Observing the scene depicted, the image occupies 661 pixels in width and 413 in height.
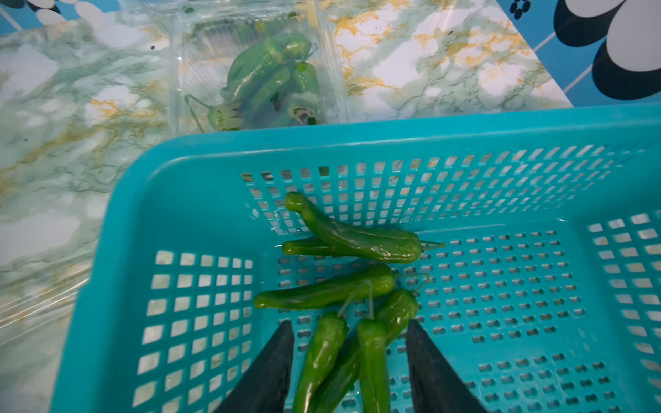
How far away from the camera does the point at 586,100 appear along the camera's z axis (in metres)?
0.300

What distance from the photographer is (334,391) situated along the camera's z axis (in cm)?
13.9

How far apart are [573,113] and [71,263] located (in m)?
0.367

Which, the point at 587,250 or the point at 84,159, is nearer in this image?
the point at 587,250

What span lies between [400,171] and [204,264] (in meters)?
0.129

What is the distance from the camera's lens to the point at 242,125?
18.8 centimetres

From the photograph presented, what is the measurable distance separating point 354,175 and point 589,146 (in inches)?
5.41

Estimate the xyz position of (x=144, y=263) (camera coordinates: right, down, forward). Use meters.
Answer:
(-0.089, 0.026, 0.103)

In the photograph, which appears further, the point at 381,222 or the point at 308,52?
the point at 308,52

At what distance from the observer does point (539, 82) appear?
0.275m

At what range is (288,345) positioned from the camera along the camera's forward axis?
84 mm

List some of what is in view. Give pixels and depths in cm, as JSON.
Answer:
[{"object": "teal basket", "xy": [321, 139], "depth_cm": 11.4}]

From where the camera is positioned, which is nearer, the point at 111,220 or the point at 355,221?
the point at 111,220

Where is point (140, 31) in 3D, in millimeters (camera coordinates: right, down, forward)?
(-241, -188, 273)

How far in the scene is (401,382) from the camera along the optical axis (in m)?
0.168

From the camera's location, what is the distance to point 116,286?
0.092m

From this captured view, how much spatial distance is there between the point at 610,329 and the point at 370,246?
207mm

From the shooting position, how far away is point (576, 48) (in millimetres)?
301
